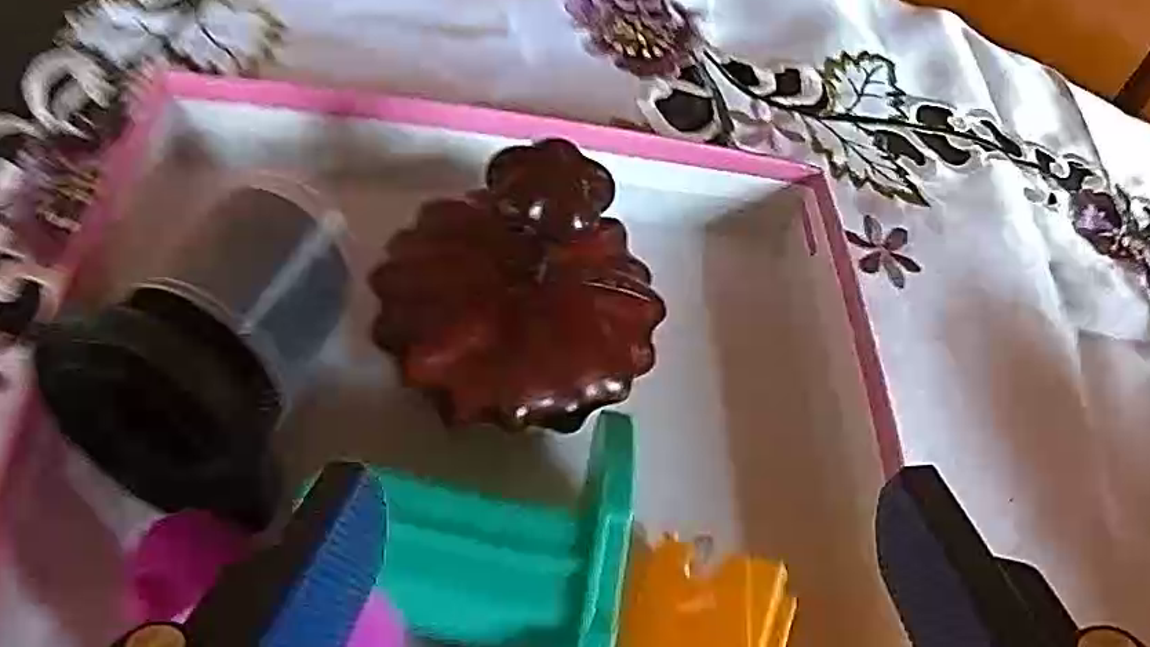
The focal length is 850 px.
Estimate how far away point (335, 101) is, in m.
0.215
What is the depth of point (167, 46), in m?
0.245
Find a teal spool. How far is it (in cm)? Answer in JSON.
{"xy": [526, 581], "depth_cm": 14.0}
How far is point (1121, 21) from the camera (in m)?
0.433
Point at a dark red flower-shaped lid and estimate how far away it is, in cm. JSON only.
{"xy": [520, 305], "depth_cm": 17.7}
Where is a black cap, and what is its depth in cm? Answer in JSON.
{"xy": [179, 388], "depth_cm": 13.6}
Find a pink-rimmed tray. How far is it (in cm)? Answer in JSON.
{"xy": [841, 297], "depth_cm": 21.6}
